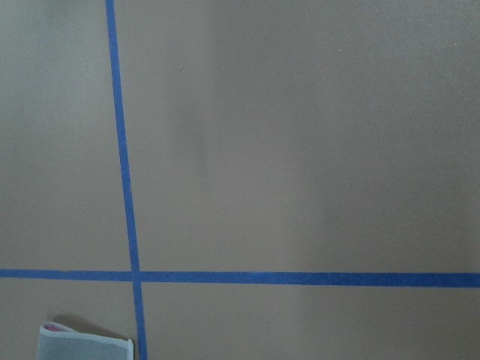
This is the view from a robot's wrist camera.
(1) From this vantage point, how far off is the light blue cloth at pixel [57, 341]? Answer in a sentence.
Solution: The light blue cloth at pixel [57, 341] is at a depth of 14.3 inches.
